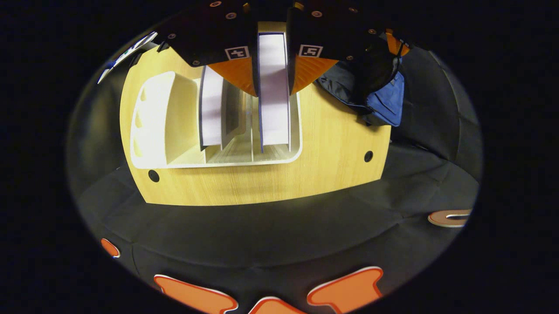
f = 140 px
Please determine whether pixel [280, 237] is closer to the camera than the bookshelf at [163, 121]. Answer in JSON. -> {"value": false}
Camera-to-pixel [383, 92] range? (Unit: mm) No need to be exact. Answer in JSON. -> {"value_mm": 304}
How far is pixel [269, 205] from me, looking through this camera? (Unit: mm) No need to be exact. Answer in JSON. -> {"value_mm": 426}
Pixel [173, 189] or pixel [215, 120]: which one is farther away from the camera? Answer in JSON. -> {"value": "pixel [173, 189]"}
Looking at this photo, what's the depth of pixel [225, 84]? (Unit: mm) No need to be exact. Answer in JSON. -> {"value_mm": 152}
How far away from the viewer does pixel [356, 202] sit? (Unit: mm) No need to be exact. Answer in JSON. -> {"value_mm": 372}
